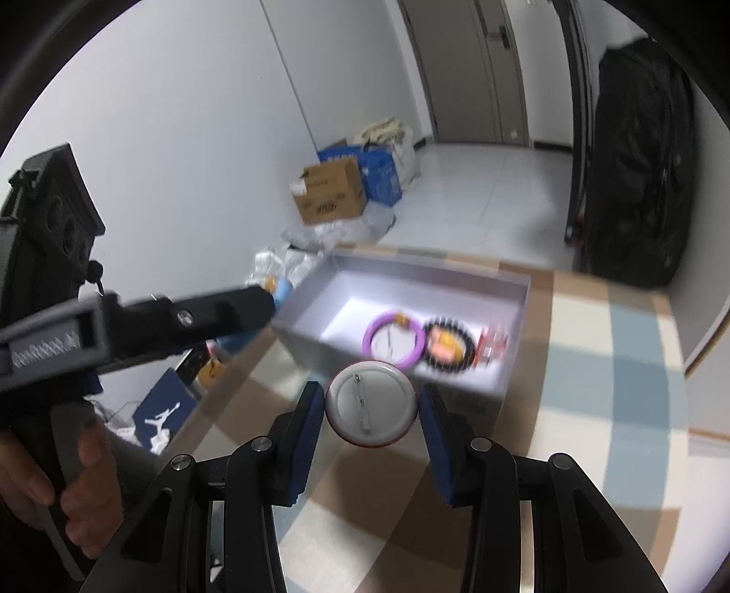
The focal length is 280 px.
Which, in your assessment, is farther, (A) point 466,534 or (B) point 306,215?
(B) point 306,215

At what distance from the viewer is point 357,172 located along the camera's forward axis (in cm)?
106.4

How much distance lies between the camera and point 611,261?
1.084ft

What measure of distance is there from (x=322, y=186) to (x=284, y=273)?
1.232ft

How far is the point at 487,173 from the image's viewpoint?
146.0 centimetres

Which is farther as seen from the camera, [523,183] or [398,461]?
[523,183]

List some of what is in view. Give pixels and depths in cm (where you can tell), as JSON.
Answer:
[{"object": "round white pin badge", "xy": [371, 404], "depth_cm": 11.6}, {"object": "black beaded bracelet", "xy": [450, 347]}, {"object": "navy shopping bag", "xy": [160, 415], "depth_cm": 63.3}, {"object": "purple bangle", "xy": [393, 340]}]

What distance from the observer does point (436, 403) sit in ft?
0.33

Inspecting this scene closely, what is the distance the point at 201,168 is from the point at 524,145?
225.6 centimetres

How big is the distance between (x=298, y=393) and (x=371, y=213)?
1033 millimetres

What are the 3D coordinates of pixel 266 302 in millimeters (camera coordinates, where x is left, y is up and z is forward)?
(44, 6, 111)

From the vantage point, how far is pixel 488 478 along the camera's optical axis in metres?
0.06

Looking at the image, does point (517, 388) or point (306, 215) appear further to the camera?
point (306, 215)

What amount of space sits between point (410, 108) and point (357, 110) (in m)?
0.78

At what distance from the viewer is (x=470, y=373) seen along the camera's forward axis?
0.20 metres

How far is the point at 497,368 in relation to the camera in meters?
0.19

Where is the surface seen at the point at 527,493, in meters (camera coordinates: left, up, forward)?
(-0.045, -0.052, 0.061)

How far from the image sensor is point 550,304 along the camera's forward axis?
0.23 m
